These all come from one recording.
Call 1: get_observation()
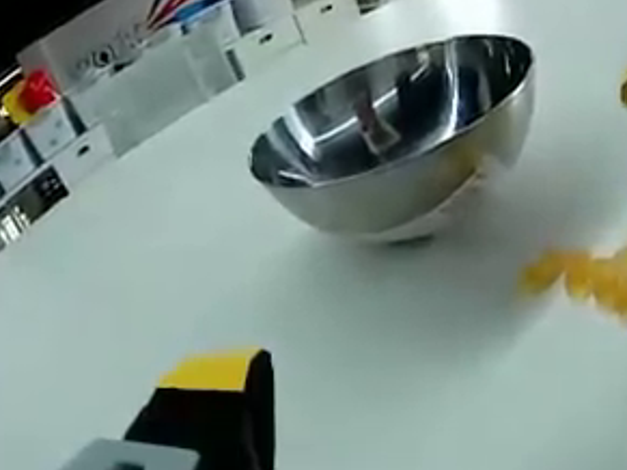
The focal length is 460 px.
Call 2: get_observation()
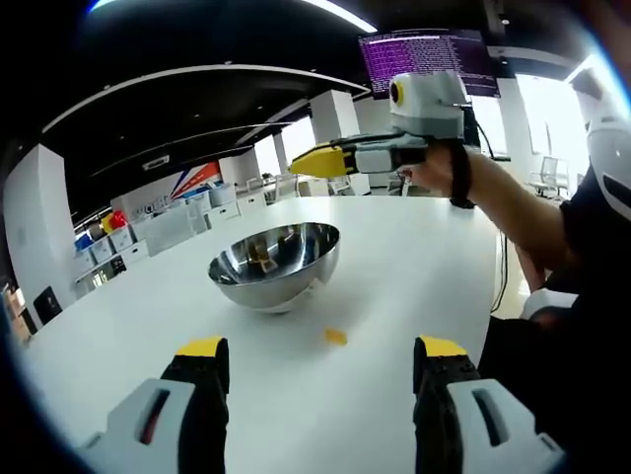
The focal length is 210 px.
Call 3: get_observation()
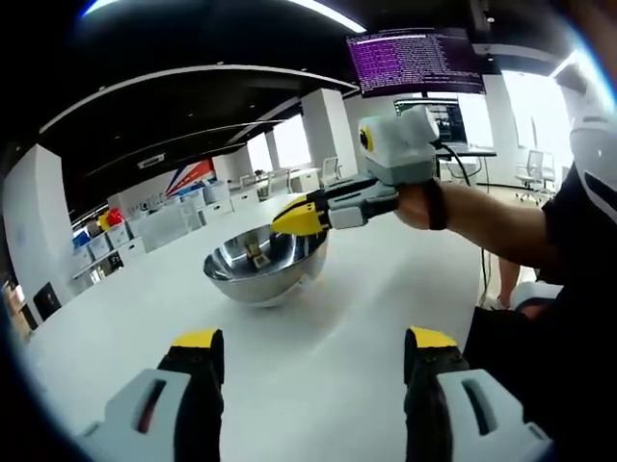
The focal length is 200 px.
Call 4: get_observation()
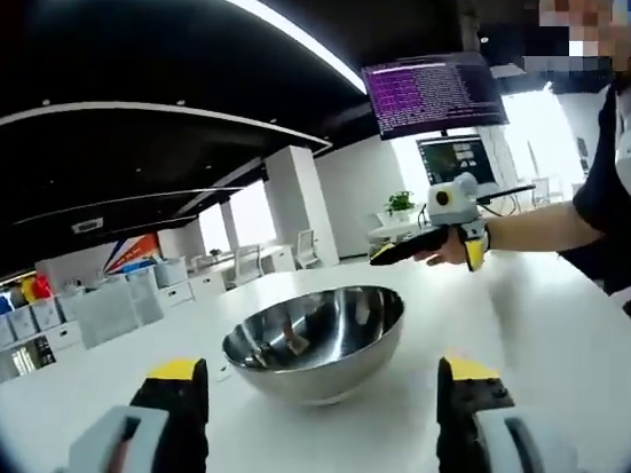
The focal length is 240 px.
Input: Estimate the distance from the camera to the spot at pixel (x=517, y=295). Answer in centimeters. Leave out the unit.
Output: 28.8
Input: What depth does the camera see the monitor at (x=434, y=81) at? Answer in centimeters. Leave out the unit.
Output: 76.1
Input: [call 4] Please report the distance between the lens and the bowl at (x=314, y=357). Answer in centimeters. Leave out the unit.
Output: 27.1
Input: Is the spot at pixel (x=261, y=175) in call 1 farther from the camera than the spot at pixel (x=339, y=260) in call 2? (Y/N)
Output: N.
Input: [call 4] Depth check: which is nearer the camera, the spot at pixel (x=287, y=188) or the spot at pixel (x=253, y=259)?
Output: spot at pixel (x=253, y=259)
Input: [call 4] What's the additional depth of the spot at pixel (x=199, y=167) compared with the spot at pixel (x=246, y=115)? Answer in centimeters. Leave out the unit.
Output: 108.2
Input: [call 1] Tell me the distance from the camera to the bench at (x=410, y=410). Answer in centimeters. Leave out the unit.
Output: 20.6
